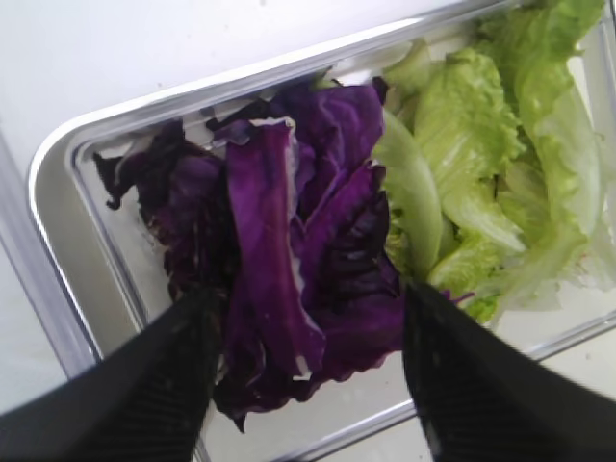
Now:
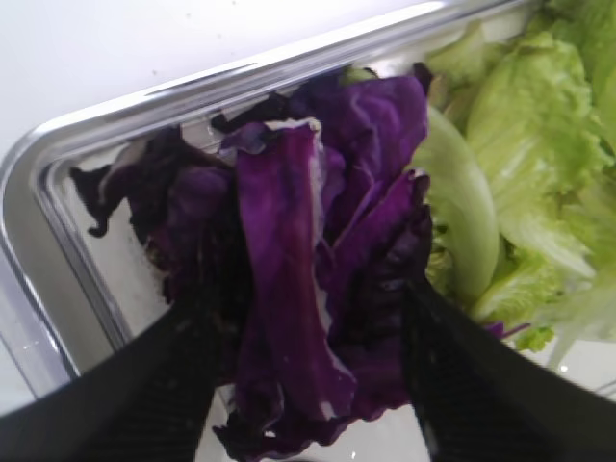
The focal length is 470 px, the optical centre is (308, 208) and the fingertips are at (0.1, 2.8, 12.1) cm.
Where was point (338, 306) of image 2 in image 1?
[310, 274]
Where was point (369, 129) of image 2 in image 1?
[333, 126]
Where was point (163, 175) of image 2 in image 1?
[165, 162]
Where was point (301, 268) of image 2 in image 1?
[278, 235]
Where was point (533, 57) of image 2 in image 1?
[458, 65]
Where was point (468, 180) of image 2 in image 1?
[415, 168]
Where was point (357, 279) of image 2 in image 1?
[326, 252]
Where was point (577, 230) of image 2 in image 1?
[510, 213]
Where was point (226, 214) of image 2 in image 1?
[218, 196]
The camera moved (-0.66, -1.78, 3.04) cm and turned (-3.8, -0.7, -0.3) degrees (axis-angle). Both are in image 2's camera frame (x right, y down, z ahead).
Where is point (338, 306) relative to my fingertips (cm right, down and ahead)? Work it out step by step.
Match in image 1: (310, 274)
Lens distortion: small
With the camera's turn undone = (310, 274) rotated by (3.8, 0.7, 0.3) degrees = (315, 242)
Shift in y = 242 - 306 = -64 px
Pixels from centre = 242 - 208 = 34 px
Depth = (focal length * move down - pixels from centre * move ahead) / shift = (470 * (-1.78) - 34 * 3.04) / (-64) = (-836.6 - 103.36) / (-64) = -939.96 / (-64) = 14.7 cm
Right of the camera = (x - centre x) * depth / focal length = (338 - 308) * 14.7 / 470 = 0.9 cm
Down from the camera = (y - centre y) * depth / focal length = (306 - 208) * 14.7 / 470 = 3.1 cm
From the fingertips = (right, down, depth) - fingertips = (0.9, 3.1, 14.7) - (0.1, 2.8, 12.1) = (0.8, 0.3, 2.6) cm
Is that point where the fingertips would close? no
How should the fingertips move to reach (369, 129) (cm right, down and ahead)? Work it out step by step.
Match in image 1: (333, 126)
Lens distortion: small
With the camera's turn undone = (333, 126) rotated by (3.8, 0.7, 0.3) degrees = (340, 94)
Shift in y = 94 - 129 = -35 px
Pixels from centre = 94 - 208 = -114 px
Depth = (focal length * move down - pixels from centre * move ahead) / shift = (470 * (-1.78) - (-114) * 3.04) / (-35) = (-836.6 - (-346.56)) / (-35) = -490.04 / (-35) = 14.0 cm
Right of the camera = (x - centre x) * depth / focal length = (369 - 308) * 14.0 / 470 = 1.8 cm
Down from the camera = (y - centre y) * depth / focal length = (129 - 208) * 14.0 / 470 = -2.4 cm
From the fingertips = (right, down, depth) - fingertips = (1.8, -2.4, 14.0) - (0.1, 2.8, 12.1) = (1.7, -5.2, 1.9) cm
Is that point where the fingertips would close? no
